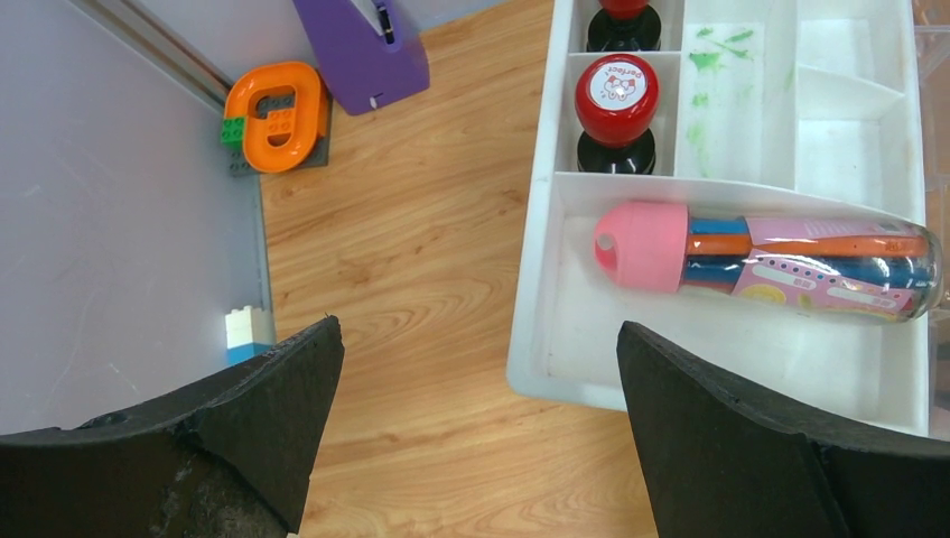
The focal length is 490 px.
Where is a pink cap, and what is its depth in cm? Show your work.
Pixel: (641, 232)
Edges: (593, 241), (685, 249)
Size in the image = √((685 − 593)² + (249 − 241)²) = 92 px
True size ≈ 4.2 cm
Depth = focal length × true size ÷ size in the image = 490 × 4.2 ÷ 92 = 22.4 cm
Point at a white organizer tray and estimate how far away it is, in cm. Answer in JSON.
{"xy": [786, 123], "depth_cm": 22.8}
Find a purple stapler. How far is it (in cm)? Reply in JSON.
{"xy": [361, 30], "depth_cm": 46.8}
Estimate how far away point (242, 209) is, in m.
0.576
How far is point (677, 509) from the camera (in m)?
0.105
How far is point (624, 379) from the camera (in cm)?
14.4
